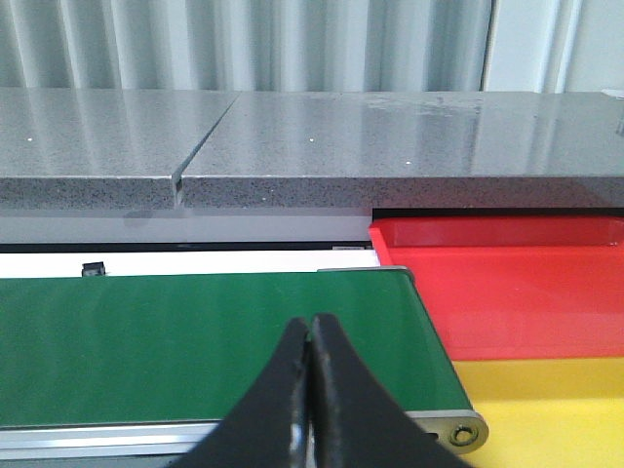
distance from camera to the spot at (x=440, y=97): 1.008 meters
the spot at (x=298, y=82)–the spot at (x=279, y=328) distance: 0.860 meters
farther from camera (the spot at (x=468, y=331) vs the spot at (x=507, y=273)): the spot at (x=507, y=273)
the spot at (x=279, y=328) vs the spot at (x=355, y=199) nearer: the spot at (x=279, y=328)
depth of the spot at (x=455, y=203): 0.540 meters
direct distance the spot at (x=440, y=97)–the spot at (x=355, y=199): 0.570 meters
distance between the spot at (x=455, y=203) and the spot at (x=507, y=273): 0.093 meters
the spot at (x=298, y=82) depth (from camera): 1.089 meters
